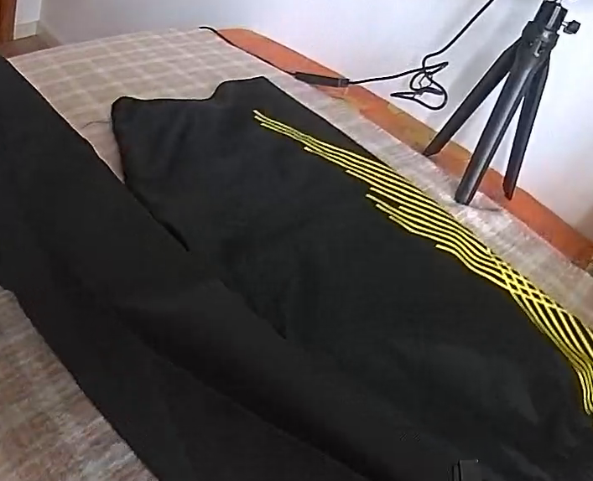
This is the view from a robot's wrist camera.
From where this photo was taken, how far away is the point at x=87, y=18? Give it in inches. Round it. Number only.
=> 49
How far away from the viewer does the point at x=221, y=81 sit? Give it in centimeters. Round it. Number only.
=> 56
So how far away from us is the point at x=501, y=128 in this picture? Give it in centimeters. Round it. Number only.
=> 43
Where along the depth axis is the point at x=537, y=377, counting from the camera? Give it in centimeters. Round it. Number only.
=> 28
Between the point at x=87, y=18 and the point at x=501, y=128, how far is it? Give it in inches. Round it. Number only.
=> 49
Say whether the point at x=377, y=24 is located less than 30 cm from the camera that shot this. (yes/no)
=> no
